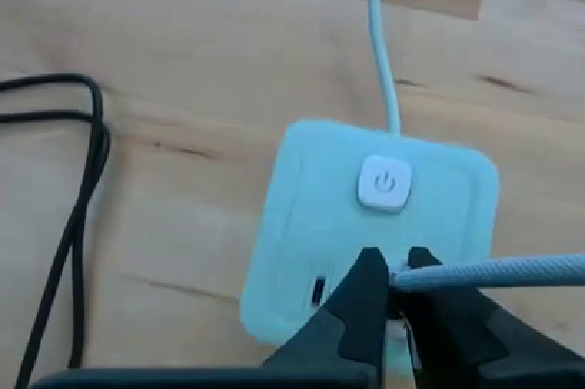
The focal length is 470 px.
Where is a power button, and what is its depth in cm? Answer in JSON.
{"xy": [384, 189], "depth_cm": 13.4}
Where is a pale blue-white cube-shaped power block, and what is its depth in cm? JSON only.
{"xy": [316, 228], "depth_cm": 13.3}
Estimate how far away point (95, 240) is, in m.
0.220
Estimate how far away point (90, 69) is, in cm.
24.1
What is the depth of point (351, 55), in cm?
24.0
